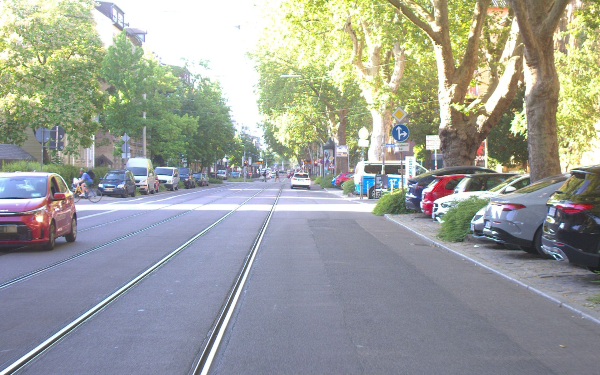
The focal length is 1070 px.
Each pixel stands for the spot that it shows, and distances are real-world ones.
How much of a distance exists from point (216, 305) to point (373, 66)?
58.3 meters

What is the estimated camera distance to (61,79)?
2739 inches

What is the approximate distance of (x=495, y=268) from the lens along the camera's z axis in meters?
17.5

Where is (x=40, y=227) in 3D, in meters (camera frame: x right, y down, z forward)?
(-4.79, 0.82, 19.95)

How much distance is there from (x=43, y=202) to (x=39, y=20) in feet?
164

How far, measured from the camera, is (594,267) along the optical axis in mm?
13800

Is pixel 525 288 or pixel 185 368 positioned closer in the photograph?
pixel 185 368

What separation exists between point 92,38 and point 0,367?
63.2 meters

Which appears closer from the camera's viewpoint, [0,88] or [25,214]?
[25,214]

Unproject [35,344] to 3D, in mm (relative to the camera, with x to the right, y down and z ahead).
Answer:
(-2319, 1412, 9447)

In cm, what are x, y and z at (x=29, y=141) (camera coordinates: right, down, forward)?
(-1725, -271, 6888)

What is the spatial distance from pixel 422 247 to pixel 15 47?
180ft

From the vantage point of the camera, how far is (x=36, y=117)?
219ft

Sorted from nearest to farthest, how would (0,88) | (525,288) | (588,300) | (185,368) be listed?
(185,368) → (588,300) → (525,288) → (0,88)

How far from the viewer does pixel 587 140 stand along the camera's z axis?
5589 centimetres

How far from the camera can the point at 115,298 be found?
1303cm

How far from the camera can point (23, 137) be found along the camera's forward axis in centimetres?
6875

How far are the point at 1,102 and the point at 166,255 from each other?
53220 mm

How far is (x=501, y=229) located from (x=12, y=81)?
5443 cm

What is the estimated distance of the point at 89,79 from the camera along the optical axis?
69.9m

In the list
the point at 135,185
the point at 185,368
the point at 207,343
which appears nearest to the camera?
the point at 185,368

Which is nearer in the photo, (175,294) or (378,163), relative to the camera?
(175,294)

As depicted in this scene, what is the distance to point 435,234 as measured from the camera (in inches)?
1043
